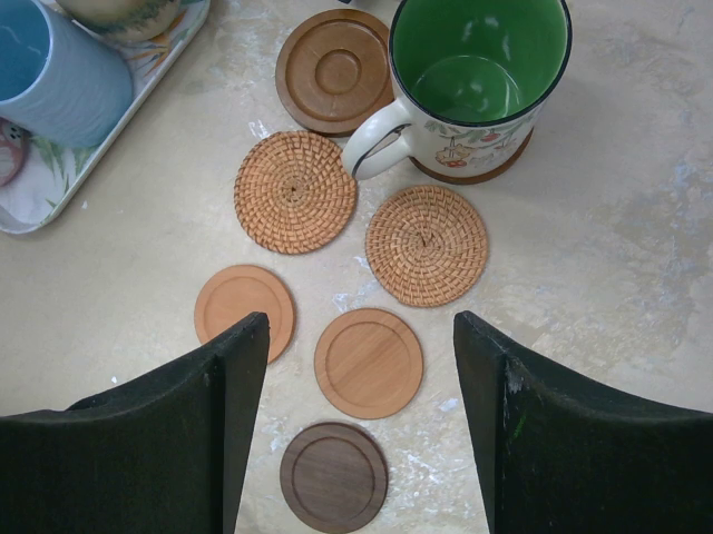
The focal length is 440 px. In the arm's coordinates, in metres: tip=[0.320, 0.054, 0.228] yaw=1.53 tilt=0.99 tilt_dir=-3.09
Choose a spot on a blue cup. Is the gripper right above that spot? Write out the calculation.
Blue cup: at (65, 83)
Spot straight below the gripper: (399, 314)
Error right in the picture ≈ -0.248 m
Error up in the picture ≈ 0.177 m
Picture right, in the arm's axes = (cos(yaw), sin(yaw)) = (cos(1.53), sin(1.53)) = (0.041, 0.999)
Picture up, in the arm's axes = (-sin(yaw), cos(yaw)) = (-0.999, 0.041)
Move = error right × picture right + error up × picture up = -0.248 × (0.041, 0.999) + 0.177 × (-0.999, 0.041) = (-0.187, -0.240) m
Target = tip + move = (0.320, 0.054) + (-0.187, -0.240) = (0.133, -0.186) m
Length of the move = √((-0.187)² + (-0.240)²) = 0.304 m
Lined up (within 0.02 m)? 0.304 ≥ 0.02, so no
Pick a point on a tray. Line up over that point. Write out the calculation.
Tray: at (36, 197)
Spot straight below the gripper: (399, 314)
Error right in the picture ≈ -0.340 m
Error up in the picture ≈ 0.110 m
Picture right, in the arm's axes = (cos(yaw), sin(yaw)) = (cos(1.53), sin(1.53)) = (0.041, 0.999)
Picture up, in the arm's axes = (-sin(yaw), cos(yaw)) = (-0.999, 0.041)
Move = error right × picture right + error up × picture up = -0.340 × (0.041, 0.999) + 0.110 × (-0.999, 0.041) = (-0.124, -0.335) m
Target = tip + move = (0.320, 0.054) + (-0.124, -0.335) = (0.196, -0.281) m
Length of the move = √((-0.124)² + (-0.335)²) = 0.357 m
Lined up before the move (within 0.02 m)? 0.357 ≥ 0.02, so no
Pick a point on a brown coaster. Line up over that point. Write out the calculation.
Brown coaster: at (295, 191)
Spot straight below the gripper: (399, 314)
Error right in the picture ≈ -0.086 m
Error up in the picture ≈ 0.105 m
Picture right, in the arm's axes = (cos(yaw), sin(yaw)) = (cos(1.53), sin(1.53)) = (0.041, 0.999)
Picture up, in the arm's axes = (-sin(yaw), cos(yaw)) = (-0.999, 0.041)
Move = error right × picture right + error up × picture up = -0.086 × (0.041, 0.999) + 0.105 × (-0.999, 0.041) = (-0.108, -0.082) m
Target = tip + move = (0.320, 0.054) + (-0.108, -0.082) = (0.212, -0.028) m
Length of the move = √((-0.108)² + (-0.082)²) = 0.136 m
Lined up before the move (within 0.02 m)? 0.136 ≥ 0.02, so no
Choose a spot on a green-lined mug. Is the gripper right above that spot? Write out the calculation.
Green-lined mug: at (479, 66)
Spot straight below the gripper: (399, 314)
Error right in the picture ≈ 0.066 m
Error up in the picture ≈ 0.191 m
Picture right, in the arm's axes = (cos(yaw), sin(yaw)) = (cos(1.53), sin(1.53)) = (0.041, 0.999)
Picture up, in the arm's axes = (-sin(yaw), cos(yaw)) = (-0.999, 0.041)
Move = error right × picture right + error up × picture up = 0.066 × (0.041, 0.999) + 0.191 × (-0.999, 0.041) = (-0.188, 0.074) m
Target = tip + move = (0.320, 0.054) + (-0.188, 0.074) = (0.132, 0.128) m
Length of the move = √((-0.188)² + 0.074²) = 0.202 m
Lined up (within 0.02 m)? 0.202 ≥ 0.02, so no
